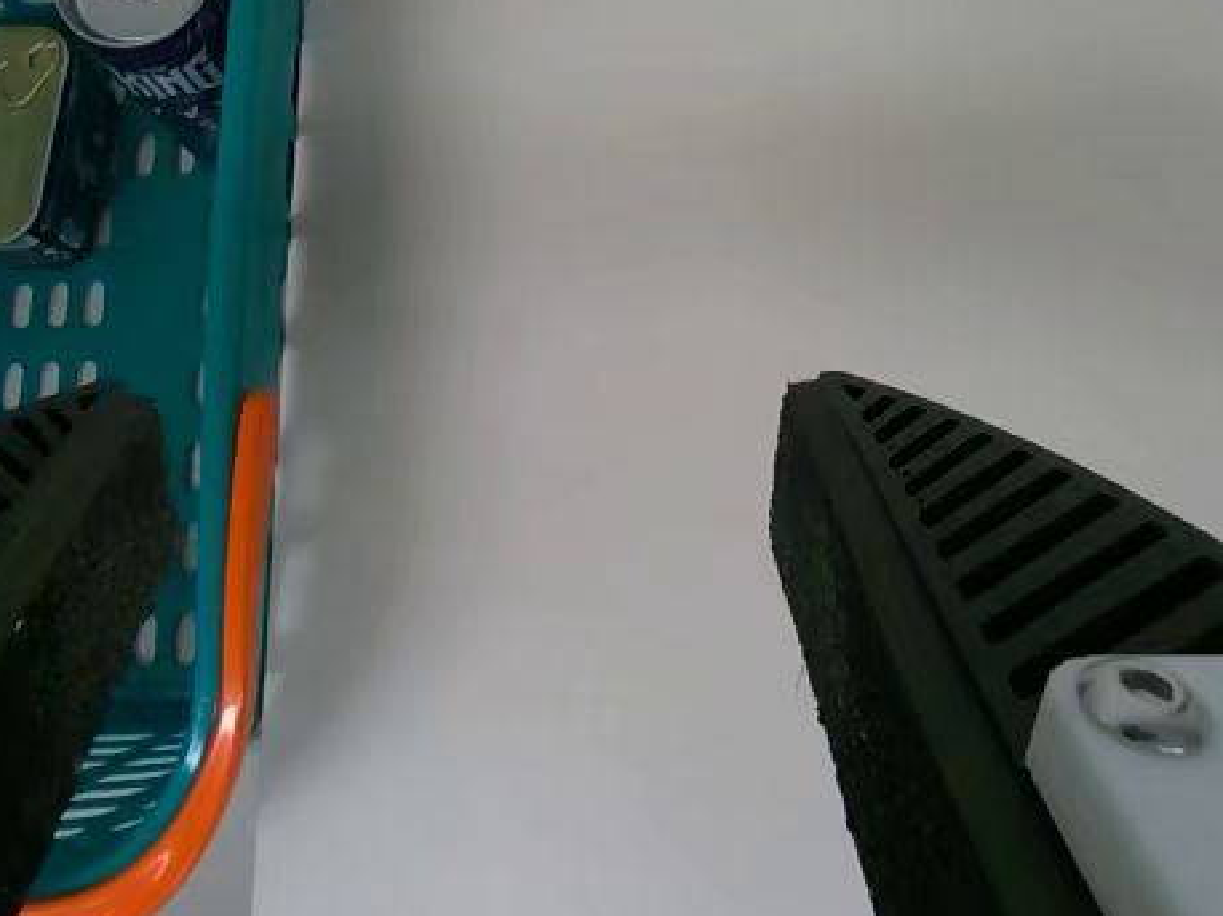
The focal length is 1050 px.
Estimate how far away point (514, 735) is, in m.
0.282
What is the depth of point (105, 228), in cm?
48.5
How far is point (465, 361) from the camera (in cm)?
30.8
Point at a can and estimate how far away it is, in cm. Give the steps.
Position in the image: (22, 156)
Edge pixels: (4, 249), (47, 31)
Size in the image = √((47 − 4)² + (249 − 31)²) = 222 px
Real size ≈ 10.0 cm
Distance = focal length × real size ÷ size in the image = 1050 × 10.0 ÷ 222 = 47.3 cm
